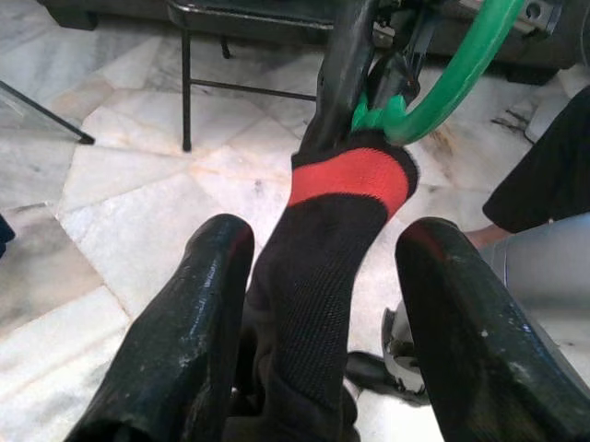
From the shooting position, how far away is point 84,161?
973mm

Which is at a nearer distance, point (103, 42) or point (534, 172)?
point (534, 172)

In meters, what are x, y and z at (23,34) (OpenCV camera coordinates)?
(-0.912, -0.633, 1.222)

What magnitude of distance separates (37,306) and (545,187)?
40.48 inches

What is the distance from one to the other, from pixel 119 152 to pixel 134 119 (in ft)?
0.414

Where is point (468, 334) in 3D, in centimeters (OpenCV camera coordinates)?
(2.9, 1.9, 6.2)

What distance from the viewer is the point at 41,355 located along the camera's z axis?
0.734 m

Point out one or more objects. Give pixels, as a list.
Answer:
- collar (350, 179)

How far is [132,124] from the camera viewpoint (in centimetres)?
104.9

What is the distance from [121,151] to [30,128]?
0.274 m

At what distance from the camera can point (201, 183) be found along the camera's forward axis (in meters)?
0.964

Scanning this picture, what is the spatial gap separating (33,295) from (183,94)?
583 mm

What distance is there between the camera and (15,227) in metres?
0.866

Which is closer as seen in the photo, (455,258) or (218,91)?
(455,258)

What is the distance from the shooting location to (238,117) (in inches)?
42.99

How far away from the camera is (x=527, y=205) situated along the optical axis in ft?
2.252

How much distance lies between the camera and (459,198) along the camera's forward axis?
3.304 feet

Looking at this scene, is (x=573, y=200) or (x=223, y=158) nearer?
(x=573, y=200)
